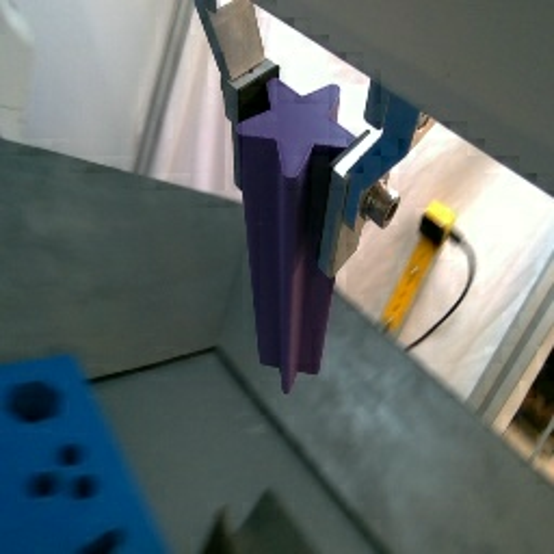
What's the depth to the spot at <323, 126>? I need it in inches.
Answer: 4.8 inches.
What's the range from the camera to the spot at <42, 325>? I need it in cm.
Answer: 36.0 centimeters.
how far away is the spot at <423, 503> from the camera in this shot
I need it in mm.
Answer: 442 millimeters.
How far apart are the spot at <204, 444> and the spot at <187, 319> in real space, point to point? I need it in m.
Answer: 0.158 meters.
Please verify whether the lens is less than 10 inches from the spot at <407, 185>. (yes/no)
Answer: No.
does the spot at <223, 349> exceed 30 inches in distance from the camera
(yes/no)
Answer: No.
